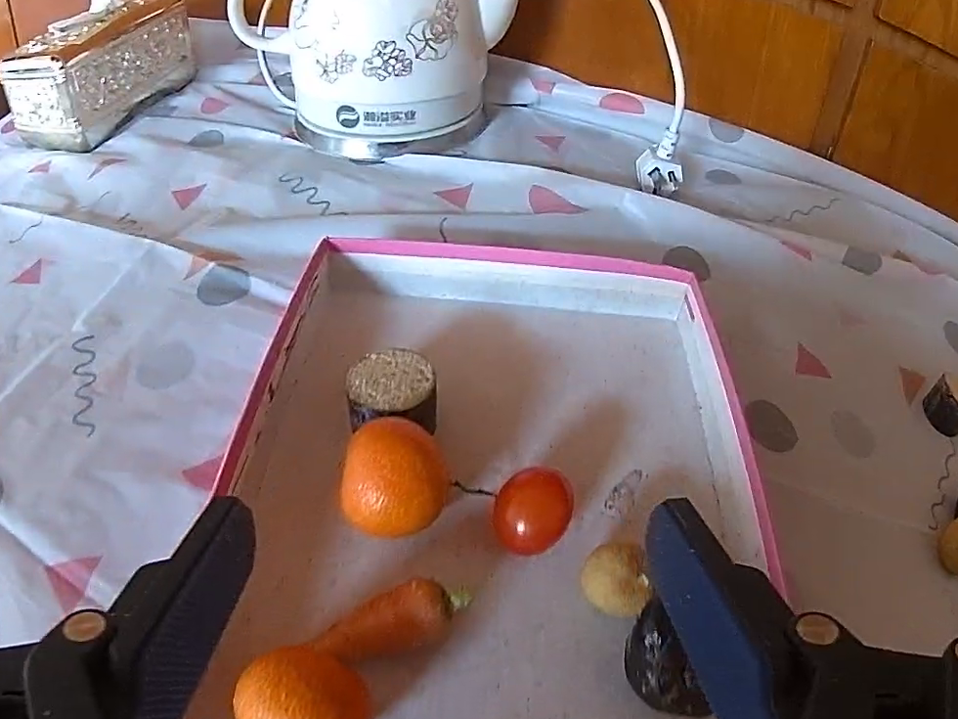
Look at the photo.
Width across the glossy red tomato, please. Measure in meters.
0.028 m.

I'm trying to tell which is farther from the camera, the small pale yellow fruit or the dark stump-like block.
The small pale yellow fruit.

how far away is the orange at pixel (x=303, y=710) from the pink-rimmed tray at pixel (x=726, y=406)
Measure in meters.
0.193 m.

Work out how far the carrot is from the camera's viewpoint. Measure in meters.
0.166 m.

For this photo, is the orange or the glossy red tomato closer to the camera?
The orange.

